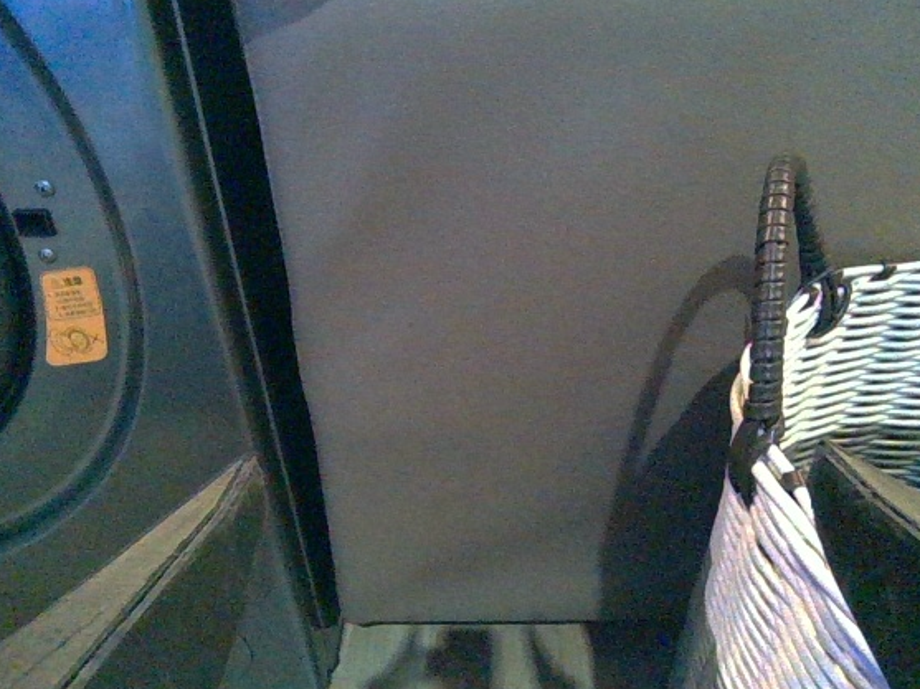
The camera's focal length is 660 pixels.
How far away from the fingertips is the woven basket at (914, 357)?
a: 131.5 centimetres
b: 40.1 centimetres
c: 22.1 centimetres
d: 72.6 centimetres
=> b: 40.1 centimetres
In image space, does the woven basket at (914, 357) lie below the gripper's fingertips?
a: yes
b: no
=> b: no
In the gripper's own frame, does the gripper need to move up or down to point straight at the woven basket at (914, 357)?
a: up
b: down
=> b: down
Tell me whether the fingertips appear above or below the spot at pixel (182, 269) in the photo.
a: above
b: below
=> b: below
